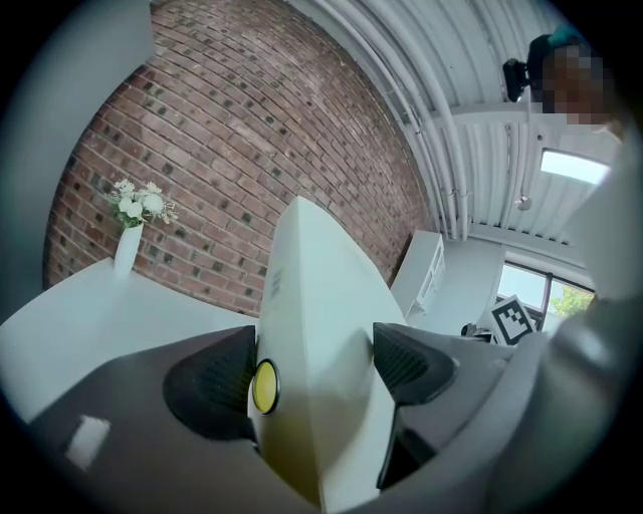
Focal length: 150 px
Q1. What's the distance from my viewpoint to the surface at <417, 156>?
A1. 122.4cm.

Q2. What's the distance from my viewpoint to the surface at <210, 309>?
A2. 52.9cm.

Q3. What's the distance from my viewpoint to the surface at <439, 247>?
A3. 124.3cm.

Q4. What's the distance from my viewpoint to the surface at <312, 118>?
A4. 61.6cm.

